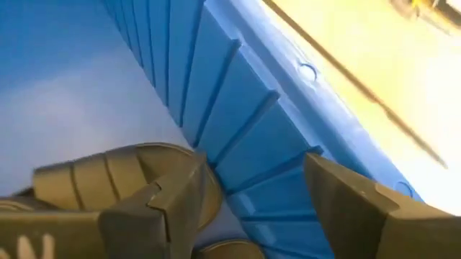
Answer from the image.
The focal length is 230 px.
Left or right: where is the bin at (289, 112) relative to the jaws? right
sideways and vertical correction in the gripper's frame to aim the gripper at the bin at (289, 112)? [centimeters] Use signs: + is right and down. [1.9, -2.3]
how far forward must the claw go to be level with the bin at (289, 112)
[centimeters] 1.4
